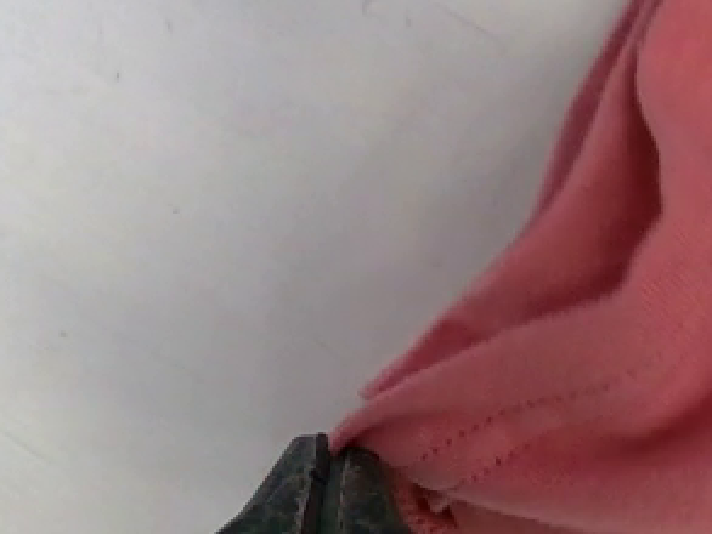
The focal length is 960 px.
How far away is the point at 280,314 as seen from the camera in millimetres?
158

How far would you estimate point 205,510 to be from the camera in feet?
0.544

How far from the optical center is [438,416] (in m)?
0.138

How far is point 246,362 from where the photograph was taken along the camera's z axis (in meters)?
0.160

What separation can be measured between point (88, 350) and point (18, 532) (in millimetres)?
40

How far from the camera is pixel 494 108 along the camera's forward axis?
5.75 inches

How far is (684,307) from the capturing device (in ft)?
0.429

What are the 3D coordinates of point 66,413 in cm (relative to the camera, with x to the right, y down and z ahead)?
(-5.1, 2.6, 16.9)

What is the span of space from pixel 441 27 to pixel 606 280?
45 mm

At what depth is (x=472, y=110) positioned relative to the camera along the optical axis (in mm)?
147

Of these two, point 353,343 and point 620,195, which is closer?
point 620,195

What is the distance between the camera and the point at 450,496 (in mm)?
142

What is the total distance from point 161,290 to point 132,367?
1.5 centimetres

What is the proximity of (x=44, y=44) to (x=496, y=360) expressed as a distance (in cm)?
8.9

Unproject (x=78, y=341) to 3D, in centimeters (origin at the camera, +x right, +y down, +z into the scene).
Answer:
(-4.8, 1.3, 16.6)

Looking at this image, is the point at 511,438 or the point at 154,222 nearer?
the point at 511,438

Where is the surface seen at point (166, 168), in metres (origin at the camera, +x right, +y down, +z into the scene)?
(-0.031, -0.016, 0.158)

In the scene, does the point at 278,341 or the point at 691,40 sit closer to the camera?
the point at 691,40

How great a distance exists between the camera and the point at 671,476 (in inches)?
5.19

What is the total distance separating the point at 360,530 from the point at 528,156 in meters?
0.068
